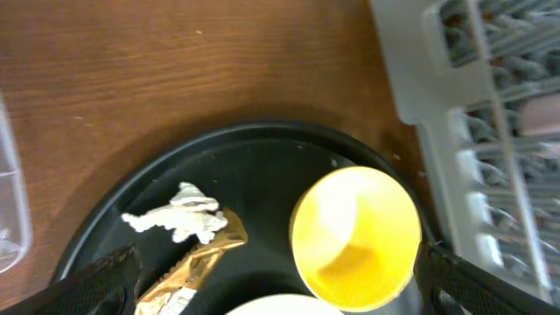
Question: If we only count the gripper's forward direction, how far is the black tray at [254, 163] from the fingertips?
1) 16.8 cm
2) 35.4 cm
3) 74.4 cm
Answer: 1

Question: What lateral offset do the fingertips have to make up to be aligned with the black tray at [254, 163]?
1) 2.5 cm to the left
2) 2.5 cm to the right
Answer: 1

